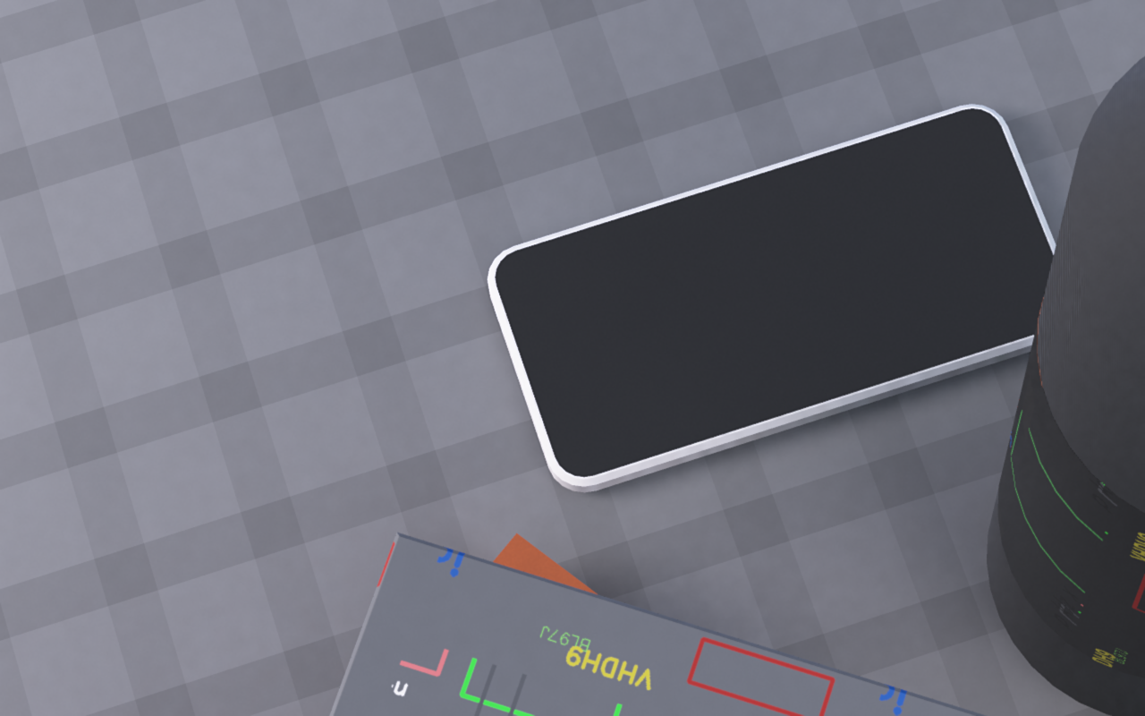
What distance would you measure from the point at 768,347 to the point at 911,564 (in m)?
0.069

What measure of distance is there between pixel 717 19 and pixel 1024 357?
0.423 feet

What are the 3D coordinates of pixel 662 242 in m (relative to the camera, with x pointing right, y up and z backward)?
(0.024, 0.031, -0.954)

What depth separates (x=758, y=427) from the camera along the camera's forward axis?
0.936m

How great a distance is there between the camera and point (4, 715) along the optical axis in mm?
924

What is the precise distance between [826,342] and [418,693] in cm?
35.3

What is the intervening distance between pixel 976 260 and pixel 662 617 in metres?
0.358

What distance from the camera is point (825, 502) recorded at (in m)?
0.936

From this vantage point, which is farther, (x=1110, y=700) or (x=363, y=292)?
(x=363, y=292)

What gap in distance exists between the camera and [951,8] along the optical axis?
0.985 metres

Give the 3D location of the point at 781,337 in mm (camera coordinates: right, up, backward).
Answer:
(55, 5, -944)

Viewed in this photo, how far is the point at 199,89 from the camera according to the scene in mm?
985

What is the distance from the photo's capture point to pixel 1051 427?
78.3cm

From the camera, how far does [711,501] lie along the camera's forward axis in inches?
36.89

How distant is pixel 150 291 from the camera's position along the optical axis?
96.4cm

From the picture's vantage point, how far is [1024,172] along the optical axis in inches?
37.76

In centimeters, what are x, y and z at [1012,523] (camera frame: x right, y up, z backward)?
(10.7, -4.0, -86.5)

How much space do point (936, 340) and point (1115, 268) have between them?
24.4cm

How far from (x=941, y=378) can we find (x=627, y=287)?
0.087 m
